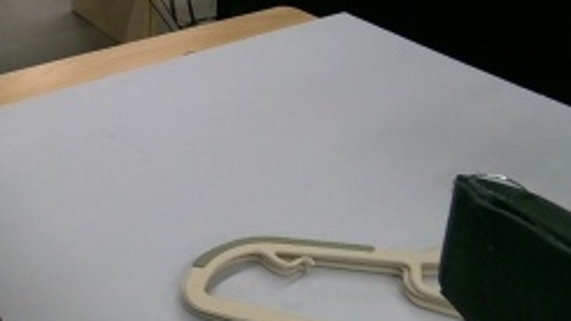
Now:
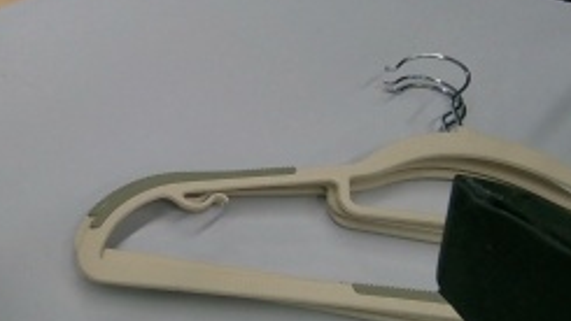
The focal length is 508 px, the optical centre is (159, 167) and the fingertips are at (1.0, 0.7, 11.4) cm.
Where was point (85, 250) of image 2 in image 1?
[190, 283]
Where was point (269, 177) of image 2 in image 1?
[350, 251]
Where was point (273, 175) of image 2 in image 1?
[354, 250]
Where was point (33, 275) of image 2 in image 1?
[143, 304]
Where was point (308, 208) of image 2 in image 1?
[385, 284]
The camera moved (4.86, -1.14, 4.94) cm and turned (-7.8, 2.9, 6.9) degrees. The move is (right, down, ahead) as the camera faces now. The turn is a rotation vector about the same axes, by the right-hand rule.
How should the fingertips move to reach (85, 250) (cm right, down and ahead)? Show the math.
Match in image 1: (190, 283)
Lens distortion: small
With the camera's turn undone = (190, 283) rotated by (7.8, -2.9, -6.9) degrees = (173, 209)
Parallax in x = 173 - 85 = 88 px
Pixels from centre = 173 - 159 = 14 px
Depth = (focal length * move right - pixels from centre * move ahead) / parallax = (508 * 4.86 - 14 * 4.94) / 88 = (2468.88 - 69.16) / 88 = 2399.72 / 88 = 27.3 cm
Right of the camera = (x - centre x) * depth / focal length = (85 - 159) * 27.3 / 508 = -4.0 cm
Down from the camera = (y - centre y) * depth / focal length = (250 - 167) * 27.3 / 508 = 4.5 cm
From the fingertips = (right, down, depth) - fingertips = (-4.0, 4.5, 27.3) - (1.0, 0.7, 11.4) = (-5.0, 3.8, 15.9) cm
Would the fingertips close on that exact spot? no
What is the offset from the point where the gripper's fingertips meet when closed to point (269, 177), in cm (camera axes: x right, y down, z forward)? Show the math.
Match in image 1: (350, 251)
Lens distortion: small
With the camera's turn undone = (350, 251) rotated by (7.8, -2.9, -6.9) degrees = (324, 159)
Parallax in x = 324 - 269 = 55 px
Pixels from centre = 324 - 159 = 165 px
Depth = (focal length * move right - pixels from centre * move ahead) / parallax = (508 * 4.86 - 165 * 4.94) / 55 = (2468.88 - 815.1) / 55 = 1653.78 / 55 = 30.1 cm
Right of the camera = (x - centre x) * depth / focal length = (269 - 159) * 30.1 / 508 = 6.5 cm
Down from the camera = (y - centre y) * depth / focal length = (177 - 167) * 30.1 / 508 = 0.6 cm
From the fingertips = (right, down, depth) - fingertips = (6.5, 0.6, 30.1) - (1.0, 0.7, 11.4) = (5.5, -0.1, 18.7) cm
Would the fingertips close on that exact spot? no
